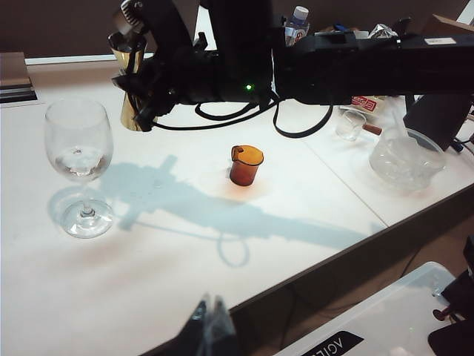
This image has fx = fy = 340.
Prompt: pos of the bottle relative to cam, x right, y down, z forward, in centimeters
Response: [12.9, -36.0, 80.4]

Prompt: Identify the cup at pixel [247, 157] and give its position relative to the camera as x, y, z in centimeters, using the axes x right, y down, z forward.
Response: [0.9, -4.2, 65.5]

